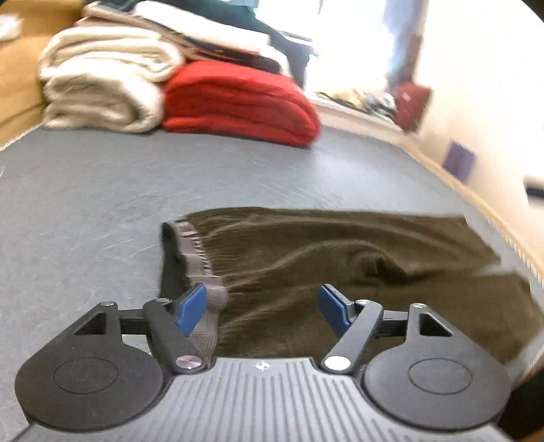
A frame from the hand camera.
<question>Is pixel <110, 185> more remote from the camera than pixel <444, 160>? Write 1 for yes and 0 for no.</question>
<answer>0</answer>
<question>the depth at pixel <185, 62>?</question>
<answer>about 0.786 metres</answer>
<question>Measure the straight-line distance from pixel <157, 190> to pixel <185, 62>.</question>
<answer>about 0.630 metres</answer>
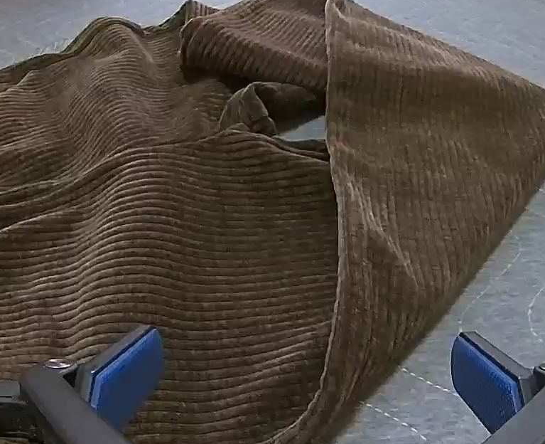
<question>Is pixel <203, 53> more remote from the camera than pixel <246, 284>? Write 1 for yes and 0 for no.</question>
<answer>1</answer>
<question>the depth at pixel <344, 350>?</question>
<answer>about 0.293 metres</answer>
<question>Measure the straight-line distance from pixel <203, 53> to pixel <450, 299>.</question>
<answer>about 0.316 metres</answer>
